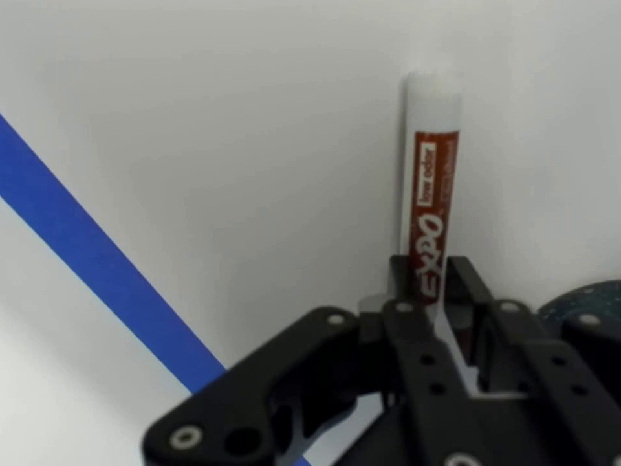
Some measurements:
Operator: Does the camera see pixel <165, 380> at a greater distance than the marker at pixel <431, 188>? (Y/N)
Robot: Y.
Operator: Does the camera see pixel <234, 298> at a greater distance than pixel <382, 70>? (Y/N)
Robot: Y.
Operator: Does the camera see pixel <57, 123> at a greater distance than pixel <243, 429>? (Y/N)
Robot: Y.
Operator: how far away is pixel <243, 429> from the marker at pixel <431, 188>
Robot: 0.100 metres.
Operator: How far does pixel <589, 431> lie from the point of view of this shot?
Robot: 0.073 metres.
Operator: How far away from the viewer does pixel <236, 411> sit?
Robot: 0.090 metres.
